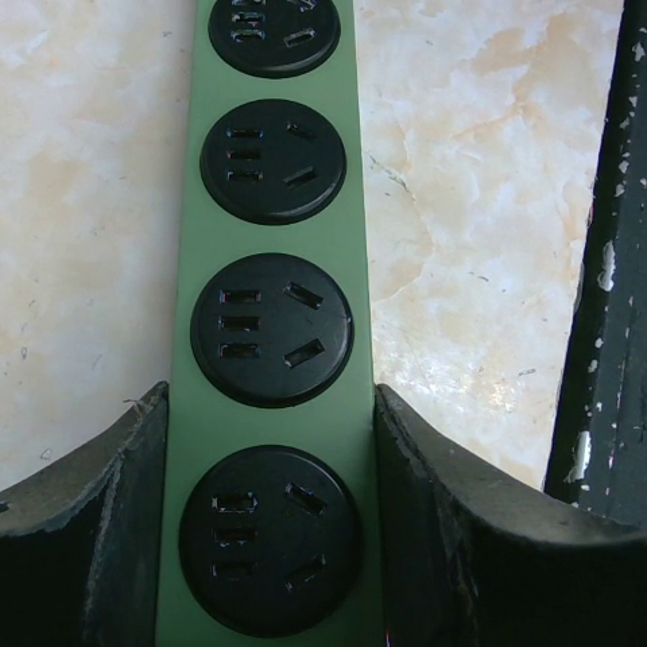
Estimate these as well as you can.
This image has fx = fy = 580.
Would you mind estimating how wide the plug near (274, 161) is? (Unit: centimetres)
3.6cm
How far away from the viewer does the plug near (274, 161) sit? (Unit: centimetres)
14.5cm
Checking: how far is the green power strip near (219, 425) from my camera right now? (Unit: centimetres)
12.5cm
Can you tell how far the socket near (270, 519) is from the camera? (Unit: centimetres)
11.6cm
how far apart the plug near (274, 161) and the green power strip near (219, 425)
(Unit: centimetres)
6.6cm
